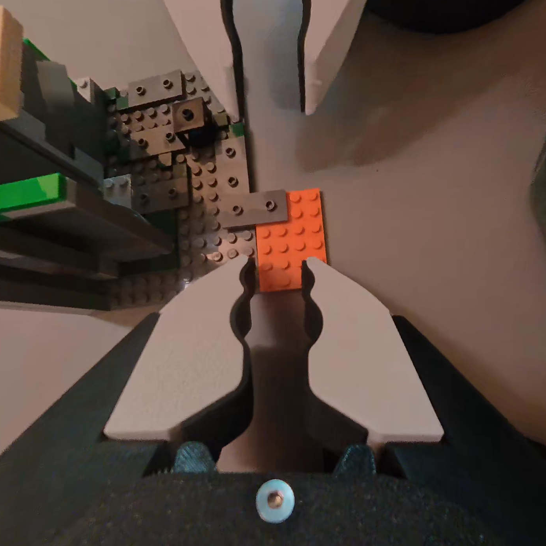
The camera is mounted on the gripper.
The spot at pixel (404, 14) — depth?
~16.0 cm
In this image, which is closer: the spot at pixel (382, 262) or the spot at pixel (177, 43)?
the spot at pixel (382, 262)
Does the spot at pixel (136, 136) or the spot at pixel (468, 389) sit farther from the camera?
the spot at pixel (136, 136)
